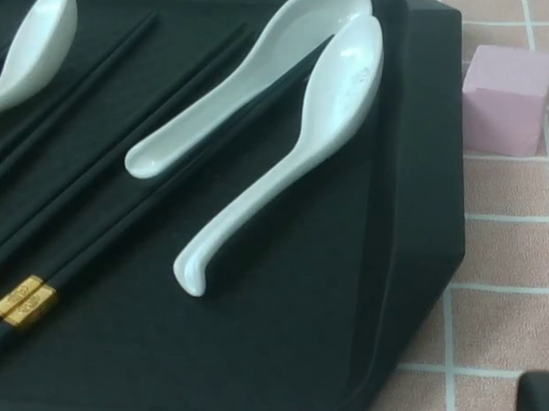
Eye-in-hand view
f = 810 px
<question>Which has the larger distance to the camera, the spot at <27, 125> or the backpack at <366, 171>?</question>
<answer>not found</answer>
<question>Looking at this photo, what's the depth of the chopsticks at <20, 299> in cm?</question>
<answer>34.7 centimeters</answer>
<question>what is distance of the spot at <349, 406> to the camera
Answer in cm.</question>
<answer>28.6 centimeters</answer>
